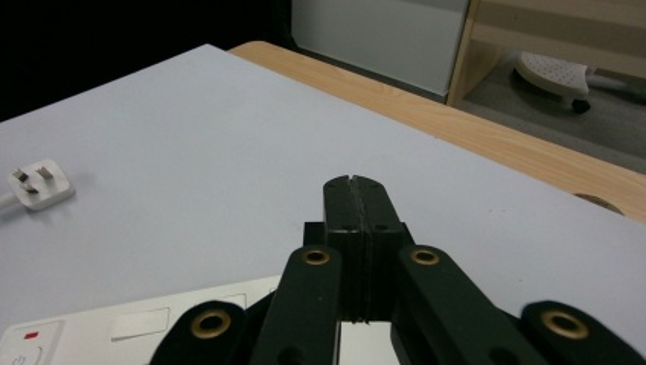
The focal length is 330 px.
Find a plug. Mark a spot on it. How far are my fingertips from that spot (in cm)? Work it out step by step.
Where the fingertips would meet: at (348, 201), depth ≈ 11.2 cm
Plug: at (38, 183), depth ≈ 27.6 cm
Forward = object depth − fingertip depth = 27.6 − 11.2 = 16.4 cm
Right of the fingertips ≈ -24.7 cm
Down from the fingertips ≈ -0.6 cm
Total distance = √(forward² + right² + down²) = √(16.4² + (-24.7)² + (-0.6)²) = 29.7 cm
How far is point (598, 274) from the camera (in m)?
0.222
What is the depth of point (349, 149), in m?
0.327
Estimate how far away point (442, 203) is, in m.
0.273
